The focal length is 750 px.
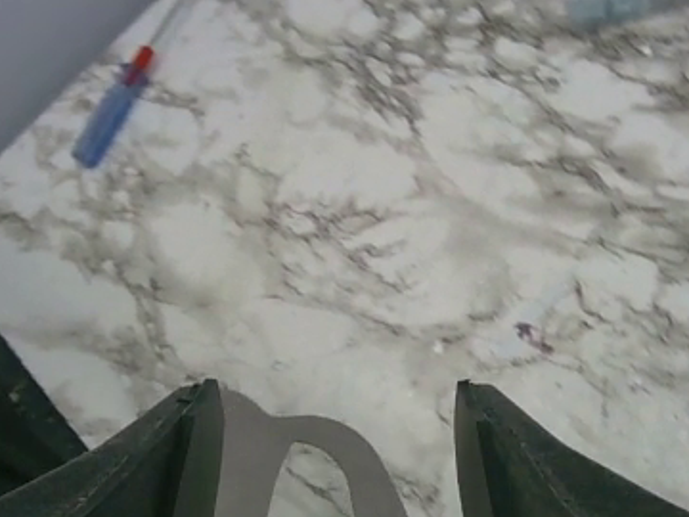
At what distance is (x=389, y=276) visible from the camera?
43.6cm

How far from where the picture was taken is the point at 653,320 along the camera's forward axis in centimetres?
35.6

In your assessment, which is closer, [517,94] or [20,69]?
[517,94]

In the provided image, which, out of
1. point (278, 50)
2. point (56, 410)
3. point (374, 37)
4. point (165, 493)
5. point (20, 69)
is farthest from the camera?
point (20, 69)

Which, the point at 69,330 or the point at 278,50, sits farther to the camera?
the point at 278,50

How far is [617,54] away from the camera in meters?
0.459

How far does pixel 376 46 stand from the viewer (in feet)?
1.825

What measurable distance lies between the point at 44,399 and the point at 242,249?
16.6 centimetres

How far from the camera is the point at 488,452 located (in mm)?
109

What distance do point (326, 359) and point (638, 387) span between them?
0.167 m

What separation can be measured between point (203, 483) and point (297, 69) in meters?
0.482

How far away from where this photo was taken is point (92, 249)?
0.562 metres

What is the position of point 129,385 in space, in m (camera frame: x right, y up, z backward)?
(-0.135, -0.081, -0.472)

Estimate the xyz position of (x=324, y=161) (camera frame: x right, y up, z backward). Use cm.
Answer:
(-1.3, 6.4, -51.1)

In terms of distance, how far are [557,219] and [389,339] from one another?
4.46 inches

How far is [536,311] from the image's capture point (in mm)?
384

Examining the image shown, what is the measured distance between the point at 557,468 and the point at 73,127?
0.645 meters

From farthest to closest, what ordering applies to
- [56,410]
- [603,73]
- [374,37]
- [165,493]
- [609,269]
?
[374,37]
[56,410]
[603,73]
[609,269]
[165,493]

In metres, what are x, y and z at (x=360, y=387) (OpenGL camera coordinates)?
(0.009, -0.070, -0.402)

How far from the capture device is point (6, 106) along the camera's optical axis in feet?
2.416

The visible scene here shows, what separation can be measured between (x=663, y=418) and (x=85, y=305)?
38.5 centimetres

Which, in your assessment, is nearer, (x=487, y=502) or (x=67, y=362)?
(x=487, y=502)

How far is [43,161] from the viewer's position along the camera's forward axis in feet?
2.150
